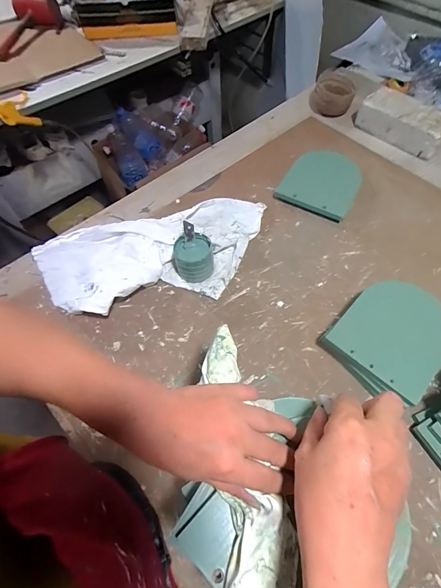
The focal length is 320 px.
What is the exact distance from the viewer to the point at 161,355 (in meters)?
0.511

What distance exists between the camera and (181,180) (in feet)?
2.399

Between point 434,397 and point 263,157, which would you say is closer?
point 434,397

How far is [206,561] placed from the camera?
251 mm

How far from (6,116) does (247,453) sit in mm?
1068

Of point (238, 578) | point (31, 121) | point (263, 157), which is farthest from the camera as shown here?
point (31, 121)

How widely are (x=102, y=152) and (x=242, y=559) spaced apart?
163.6cm

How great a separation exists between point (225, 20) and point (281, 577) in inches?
63.06

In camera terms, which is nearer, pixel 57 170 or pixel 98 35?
pixel 98 35

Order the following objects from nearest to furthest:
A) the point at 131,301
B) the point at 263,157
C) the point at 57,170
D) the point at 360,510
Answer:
the point at 360,510
the point at 131,301
the point at 263,157
the point at 57,170

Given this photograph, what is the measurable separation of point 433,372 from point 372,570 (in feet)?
1.107

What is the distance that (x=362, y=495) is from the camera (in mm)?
197

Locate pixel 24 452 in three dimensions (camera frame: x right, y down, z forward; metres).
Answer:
(-0.139, 0.114, 0.234)

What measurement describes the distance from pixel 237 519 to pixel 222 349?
147 mm

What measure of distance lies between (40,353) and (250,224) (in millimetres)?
445

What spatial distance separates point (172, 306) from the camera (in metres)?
0.558

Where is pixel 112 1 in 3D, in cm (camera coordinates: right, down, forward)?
(-35.2, -96.3, 110.0)

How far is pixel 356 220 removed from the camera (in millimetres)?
639

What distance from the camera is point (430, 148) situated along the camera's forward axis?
71.3cm

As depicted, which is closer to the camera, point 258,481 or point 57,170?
point 258,481

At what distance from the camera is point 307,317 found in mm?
534

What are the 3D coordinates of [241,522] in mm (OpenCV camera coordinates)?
(18, 184, 252)

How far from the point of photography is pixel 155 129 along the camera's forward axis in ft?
4.986
